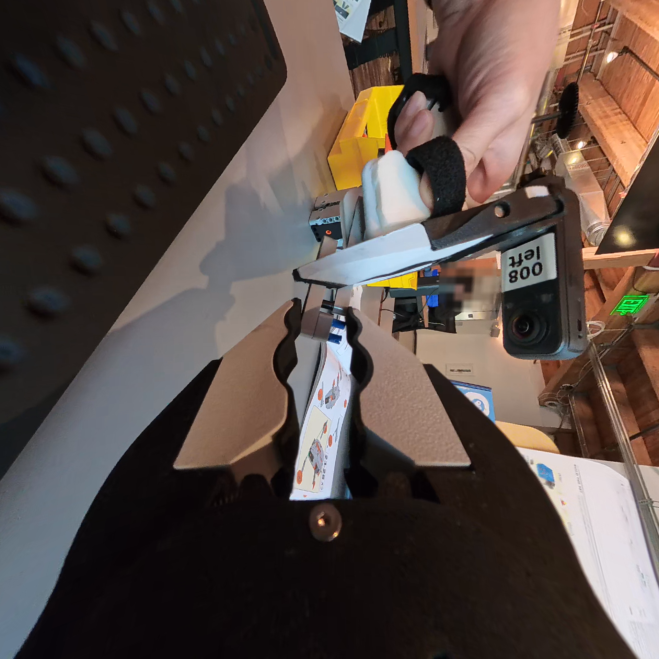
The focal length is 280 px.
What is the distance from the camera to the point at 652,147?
2.164 meters

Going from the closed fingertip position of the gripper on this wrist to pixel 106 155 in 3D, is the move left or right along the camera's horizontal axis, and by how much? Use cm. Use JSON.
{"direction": "left", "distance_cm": 9.3}

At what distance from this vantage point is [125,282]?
12.5 centimetres

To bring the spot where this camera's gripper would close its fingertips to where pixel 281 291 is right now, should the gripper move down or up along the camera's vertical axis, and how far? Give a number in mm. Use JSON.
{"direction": "up", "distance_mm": 25}

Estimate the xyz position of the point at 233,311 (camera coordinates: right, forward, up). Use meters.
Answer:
(-0.075, 0.217, 0.014)

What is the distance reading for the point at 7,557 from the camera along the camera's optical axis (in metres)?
0.102

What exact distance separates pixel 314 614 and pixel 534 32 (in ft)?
0.728

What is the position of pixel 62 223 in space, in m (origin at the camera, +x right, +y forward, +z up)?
(-0.100, 0.103, 0.040)

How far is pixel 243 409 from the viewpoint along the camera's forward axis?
0.252ft

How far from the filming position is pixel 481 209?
5.30 inches

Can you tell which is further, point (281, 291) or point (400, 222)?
point (281, 291)

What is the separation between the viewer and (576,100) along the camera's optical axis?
228.4 centimetres

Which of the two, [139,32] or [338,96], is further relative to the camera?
[338,96]

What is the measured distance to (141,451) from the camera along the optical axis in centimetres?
6.6

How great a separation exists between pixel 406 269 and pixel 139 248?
0.473ft

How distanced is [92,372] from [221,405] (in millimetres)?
94

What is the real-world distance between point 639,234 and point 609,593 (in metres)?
3.716

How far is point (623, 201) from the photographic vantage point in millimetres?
2480

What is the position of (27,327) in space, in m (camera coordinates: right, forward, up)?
(-0.103, 0.094, 0.001)

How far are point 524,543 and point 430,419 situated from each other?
0.029 meters

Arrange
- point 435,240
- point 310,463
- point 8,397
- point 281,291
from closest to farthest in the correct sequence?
point 8,397 < point 435,240 < point 281,291 < point 310,463

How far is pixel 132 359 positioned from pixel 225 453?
113 millimetres

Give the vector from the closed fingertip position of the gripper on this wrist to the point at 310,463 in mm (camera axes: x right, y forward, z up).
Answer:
(-21, 174, -171)

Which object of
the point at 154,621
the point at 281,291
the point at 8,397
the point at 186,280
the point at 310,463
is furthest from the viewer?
the point at 310,463

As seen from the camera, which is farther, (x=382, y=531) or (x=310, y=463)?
(x=310, y=463)

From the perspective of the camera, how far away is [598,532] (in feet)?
1.445

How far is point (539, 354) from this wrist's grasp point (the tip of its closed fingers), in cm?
14.1
